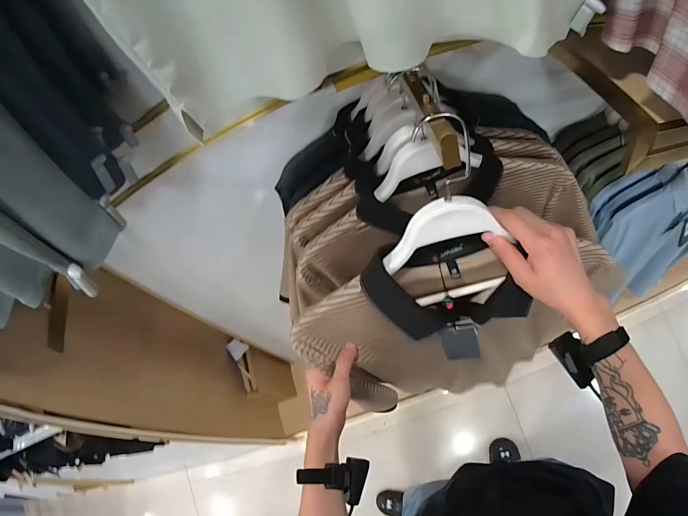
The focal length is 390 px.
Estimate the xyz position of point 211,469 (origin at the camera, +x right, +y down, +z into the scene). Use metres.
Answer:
(-0.683, 0.967, 1.565)

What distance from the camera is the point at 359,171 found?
52.4 cm

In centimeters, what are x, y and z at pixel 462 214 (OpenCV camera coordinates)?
(12.0, -4.6, 38.0)

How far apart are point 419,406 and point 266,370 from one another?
1.971ft

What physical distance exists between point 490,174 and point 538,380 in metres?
1.12

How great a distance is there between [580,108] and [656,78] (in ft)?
1.44

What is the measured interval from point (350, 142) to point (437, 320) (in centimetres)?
29.6

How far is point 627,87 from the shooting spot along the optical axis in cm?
37.1

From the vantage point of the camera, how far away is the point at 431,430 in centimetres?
139.3

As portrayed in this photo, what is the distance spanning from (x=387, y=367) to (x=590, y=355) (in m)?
0.33

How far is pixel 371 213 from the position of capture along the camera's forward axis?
0.52 metres

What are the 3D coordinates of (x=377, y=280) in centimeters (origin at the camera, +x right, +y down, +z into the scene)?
(3.7, 2.5, 42.3)

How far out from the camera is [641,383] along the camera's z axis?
0.973 feet

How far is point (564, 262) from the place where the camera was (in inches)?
14.03

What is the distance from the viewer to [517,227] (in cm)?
38.1

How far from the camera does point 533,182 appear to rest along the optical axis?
0.53m

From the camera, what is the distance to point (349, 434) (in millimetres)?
1457

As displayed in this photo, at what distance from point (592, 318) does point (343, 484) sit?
0.38m
